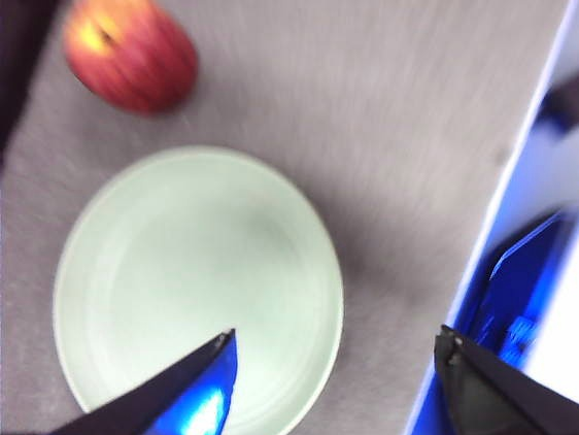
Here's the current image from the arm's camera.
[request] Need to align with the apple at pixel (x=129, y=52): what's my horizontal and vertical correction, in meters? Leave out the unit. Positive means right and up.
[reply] (-0.13, +0.08)
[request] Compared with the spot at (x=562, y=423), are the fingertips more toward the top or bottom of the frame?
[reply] top
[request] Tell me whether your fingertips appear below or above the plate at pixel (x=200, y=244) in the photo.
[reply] below
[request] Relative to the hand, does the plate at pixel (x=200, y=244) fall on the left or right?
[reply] left
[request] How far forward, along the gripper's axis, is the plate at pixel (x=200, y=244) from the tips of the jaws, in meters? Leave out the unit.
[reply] 0.19
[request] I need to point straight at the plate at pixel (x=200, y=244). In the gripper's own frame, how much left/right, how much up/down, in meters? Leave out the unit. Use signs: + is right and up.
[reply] (-0.10, -0.04)
